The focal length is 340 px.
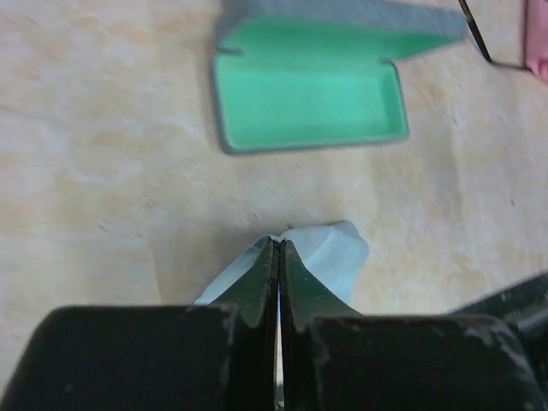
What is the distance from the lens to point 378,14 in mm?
184

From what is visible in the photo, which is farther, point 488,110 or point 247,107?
point 488,110

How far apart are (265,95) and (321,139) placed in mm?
51

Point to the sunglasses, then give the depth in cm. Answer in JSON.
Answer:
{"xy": [480, 41], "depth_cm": 35.4}

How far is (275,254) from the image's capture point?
4.98 inches

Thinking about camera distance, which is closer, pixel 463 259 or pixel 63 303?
pixel 63 303

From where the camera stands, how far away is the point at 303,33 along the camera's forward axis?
0.195 meters

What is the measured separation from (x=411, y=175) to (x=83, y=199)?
25.6cm

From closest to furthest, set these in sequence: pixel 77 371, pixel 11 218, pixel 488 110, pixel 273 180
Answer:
pixel 77 371, pixel 11 218, pixel 273 180, pixel 488 110

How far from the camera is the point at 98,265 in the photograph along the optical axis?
7.43 inches

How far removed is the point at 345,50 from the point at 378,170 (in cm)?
10.1

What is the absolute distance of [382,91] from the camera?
28.8 cm

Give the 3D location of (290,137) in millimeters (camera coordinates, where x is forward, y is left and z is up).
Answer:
(246, -9, 50)

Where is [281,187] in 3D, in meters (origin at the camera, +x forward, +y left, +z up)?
(0.242, -0.002, 0.013)

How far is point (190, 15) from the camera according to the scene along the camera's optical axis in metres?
0.223

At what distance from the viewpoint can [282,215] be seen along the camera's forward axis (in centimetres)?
24.1

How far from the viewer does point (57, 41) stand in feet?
0.618

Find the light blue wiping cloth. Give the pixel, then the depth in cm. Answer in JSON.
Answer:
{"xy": [336, 255], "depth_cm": 24.4}

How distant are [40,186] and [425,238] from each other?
292 mm
